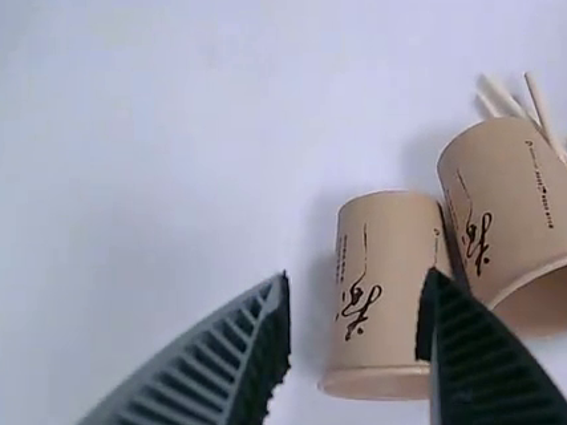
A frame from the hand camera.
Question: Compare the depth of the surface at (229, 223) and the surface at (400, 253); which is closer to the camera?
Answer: the surface at (400, 253)

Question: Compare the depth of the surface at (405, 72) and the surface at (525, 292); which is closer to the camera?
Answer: the surface at (525, 292)

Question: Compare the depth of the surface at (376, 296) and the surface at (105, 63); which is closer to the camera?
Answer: the surface at (376, 296)

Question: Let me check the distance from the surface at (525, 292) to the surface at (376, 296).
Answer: around 0.080 m

